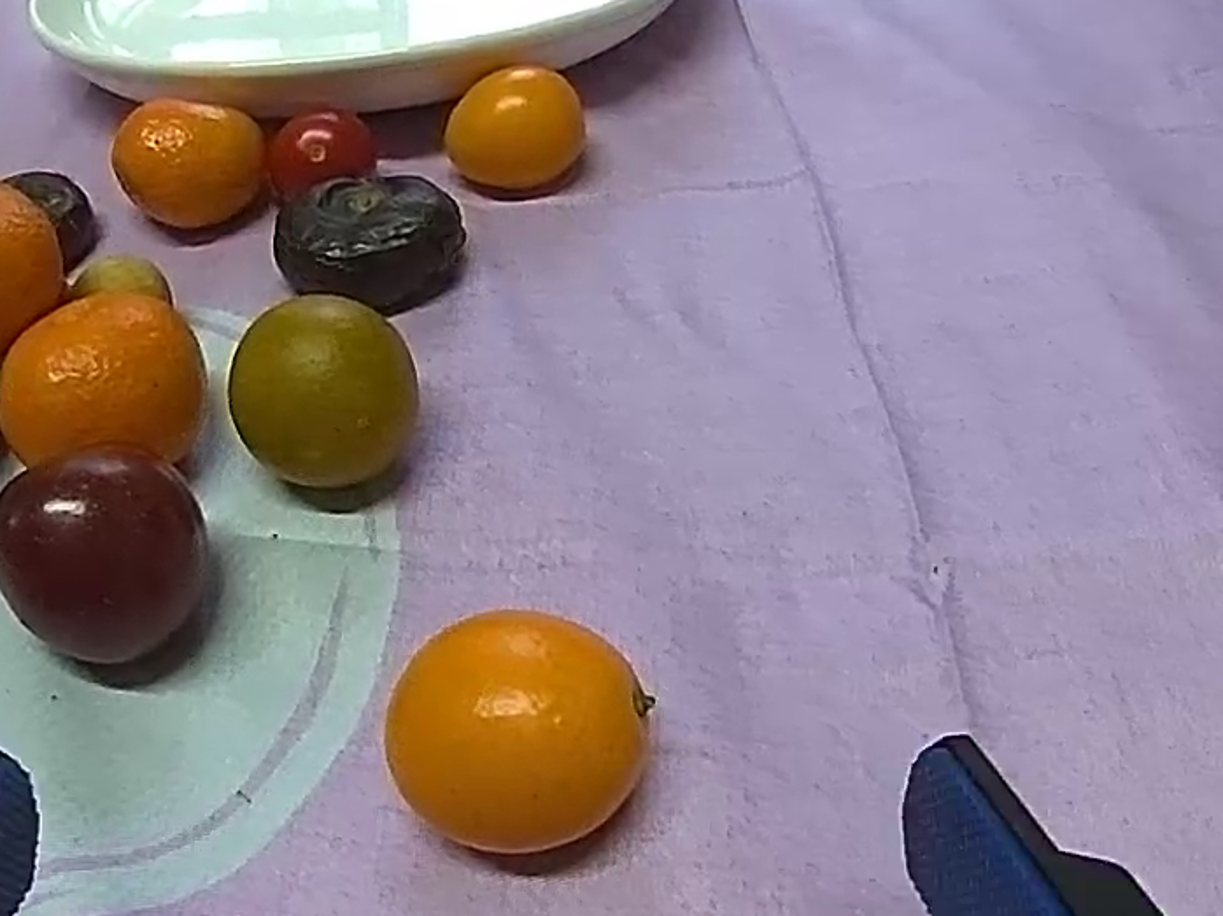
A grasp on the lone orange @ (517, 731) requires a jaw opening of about 3.9 cm.
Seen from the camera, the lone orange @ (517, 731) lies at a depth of 14.7 cm.
